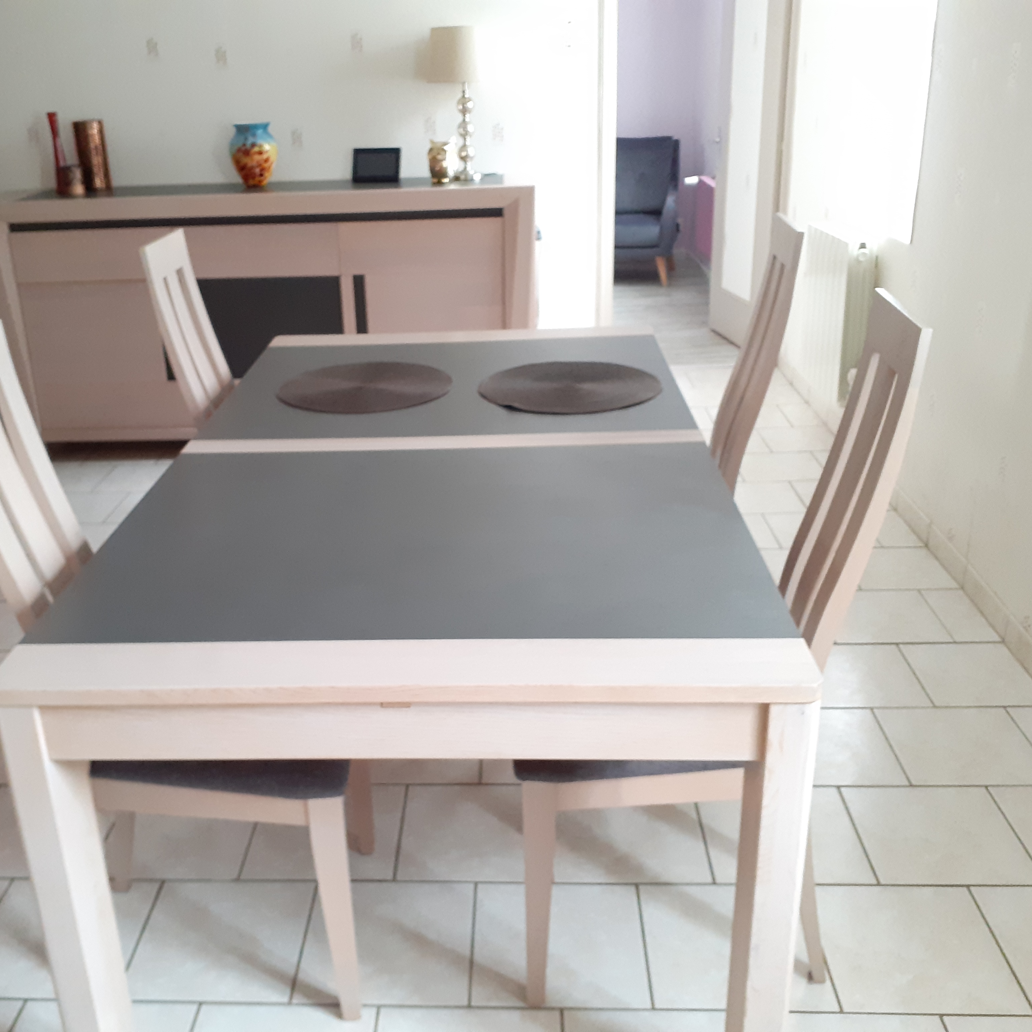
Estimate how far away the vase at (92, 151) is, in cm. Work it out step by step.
Edge pixels: (87, 119), (97, 190)
Real span ≈ 28.1 cm
Span in the image = √((97 - 87)² + (190 - 119)²) = 72 px
Focal length ≈ 1070 px
Distance from the camera = focal length · real span / span in the image = 1070 · 28.1 / 72 = 417.6 cm
